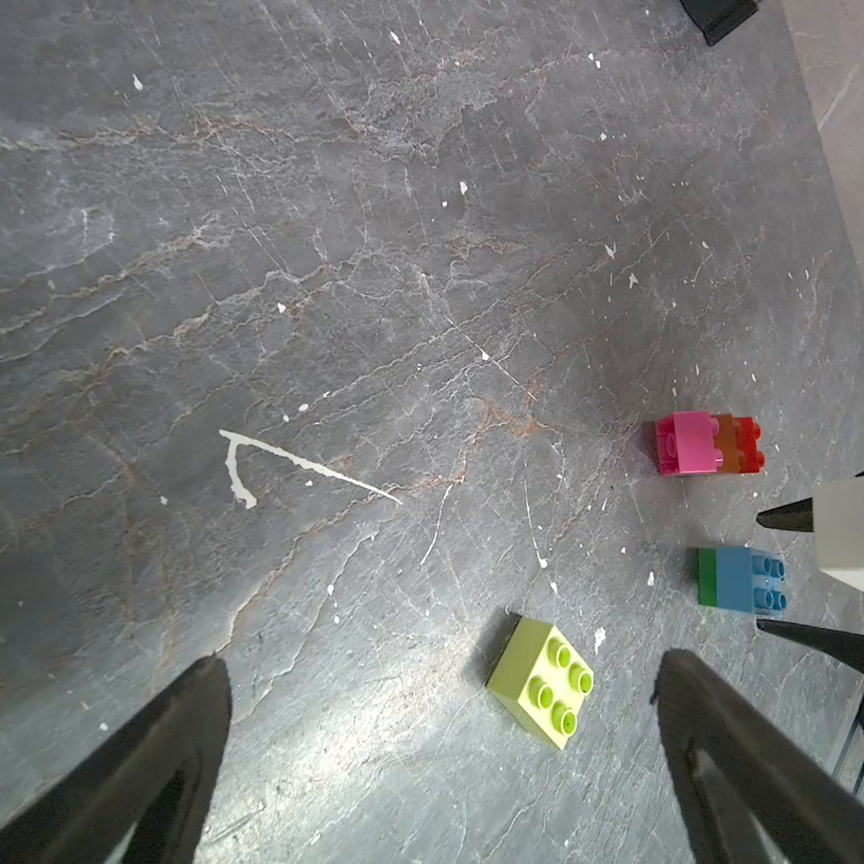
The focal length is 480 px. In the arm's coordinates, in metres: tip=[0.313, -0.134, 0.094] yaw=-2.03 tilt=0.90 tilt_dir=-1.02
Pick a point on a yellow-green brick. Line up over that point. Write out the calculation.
Yellow-green brick: pixel (544, 679)
Where the gripper would land: (310, 630)
Gap right in the image ≈ 0.089 m
Gap up in the image ≈ -0.023 m
Image right, in the arm's axes = (cos(yaw), sin(yaw)) = (cos(-2.03), sin(-2.03)) = (-0.443, -0.896)
Image up, in the arm's axes = (-sin(yaw), cos(yaw)) = (0.896, -0.443)
Move = gap right × image right + gap up × image up = 0.089 × (-0.443, -0.896) + (-0.023) × (0.896, -0.443) = (-0.060, -0.070) m
Goal = tip + move = (0.313, -0.134) + (-0.060, -0.070) = (0.253, -0.204) m
Length of the move = √((-0.060)² + (-0.070)²) = 0.092 m
Already lined up (within 0.02 m)? 0.092 ≥ 0.02, so no
